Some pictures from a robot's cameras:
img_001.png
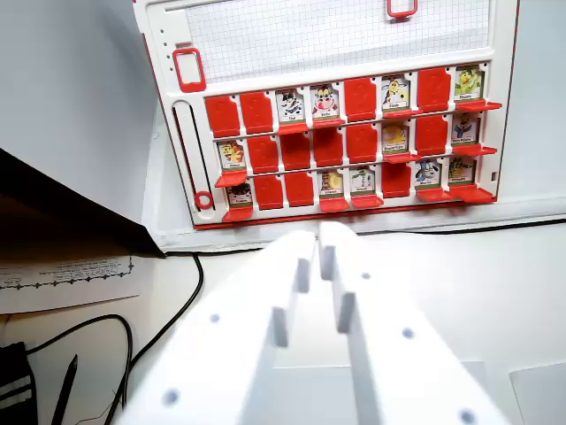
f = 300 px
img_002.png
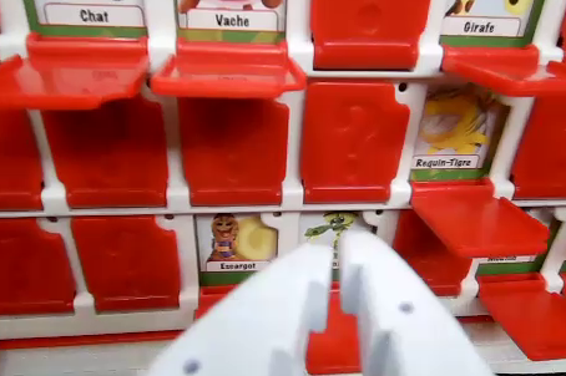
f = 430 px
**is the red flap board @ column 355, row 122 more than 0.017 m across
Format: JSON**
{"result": true}

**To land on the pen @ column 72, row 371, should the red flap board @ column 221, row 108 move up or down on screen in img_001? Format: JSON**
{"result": "down"}

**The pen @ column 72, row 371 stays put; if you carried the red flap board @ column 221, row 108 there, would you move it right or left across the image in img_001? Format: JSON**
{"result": "left"}

